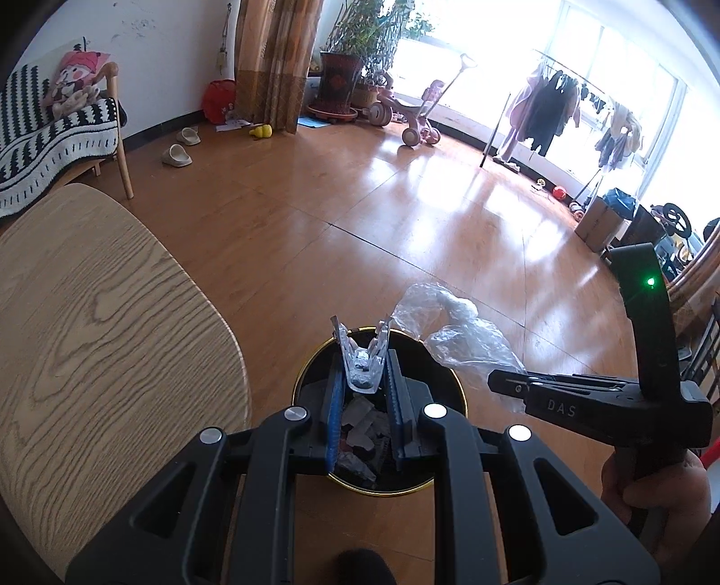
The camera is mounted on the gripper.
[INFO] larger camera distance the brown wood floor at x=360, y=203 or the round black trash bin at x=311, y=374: The brown wood floor
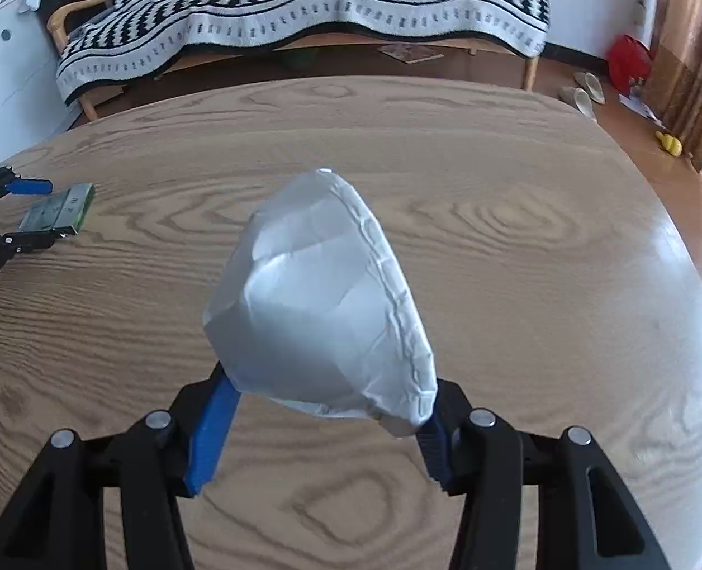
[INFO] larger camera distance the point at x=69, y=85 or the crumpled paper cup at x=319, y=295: The point at x=69, y=85
